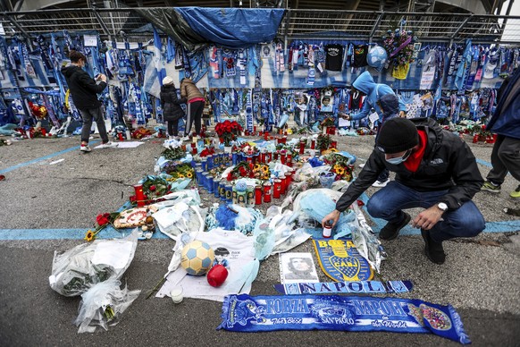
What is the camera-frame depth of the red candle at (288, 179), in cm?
420.7
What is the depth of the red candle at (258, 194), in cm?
380.7
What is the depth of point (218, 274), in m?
2.285
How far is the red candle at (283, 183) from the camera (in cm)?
411.3
